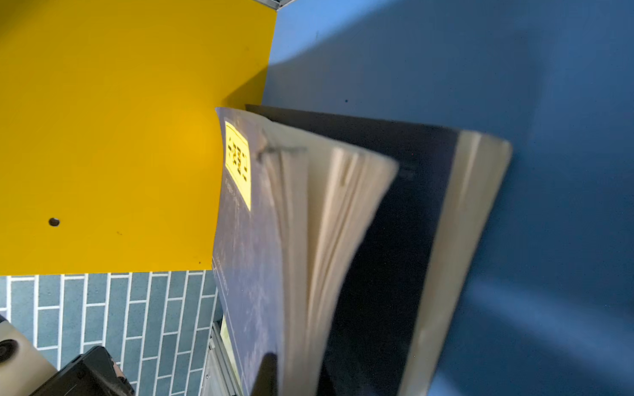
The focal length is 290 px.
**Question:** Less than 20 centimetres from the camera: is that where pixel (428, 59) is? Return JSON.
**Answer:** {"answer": true}

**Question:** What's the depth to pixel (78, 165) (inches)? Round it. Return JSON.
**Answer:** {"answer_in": 7}

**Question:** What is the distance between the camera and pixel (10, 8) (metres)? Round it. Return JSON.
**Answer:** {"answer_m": 0.14}

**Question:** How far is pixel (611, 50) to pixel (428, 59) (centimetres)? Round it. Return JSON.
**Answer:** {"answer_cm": 5}

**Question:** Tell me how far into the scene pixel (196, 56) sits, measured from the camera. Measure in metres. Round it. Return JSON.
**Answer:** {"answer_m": 0.19}

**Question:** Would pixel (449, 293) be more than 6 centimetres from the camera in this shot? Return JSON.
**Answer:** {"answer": true}

